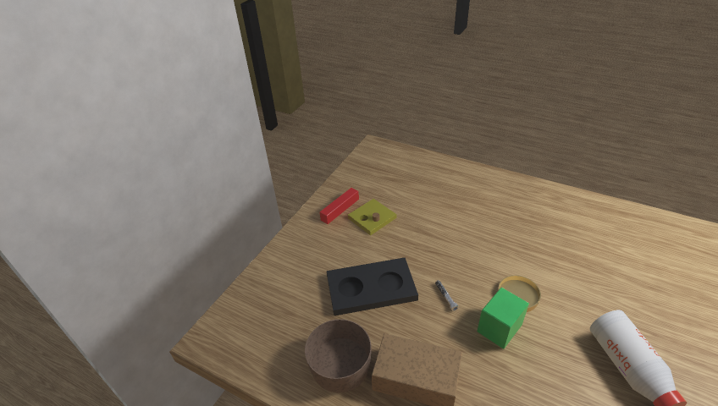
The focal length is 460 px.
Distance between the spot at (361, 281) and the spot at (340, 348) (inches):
4.3 inches
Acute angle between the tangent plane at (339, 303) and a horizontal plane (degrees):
0 degrees
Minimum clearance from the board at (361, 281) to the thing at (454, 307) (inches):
1.3 inches
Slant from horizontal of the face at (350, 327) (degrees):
86 degrees
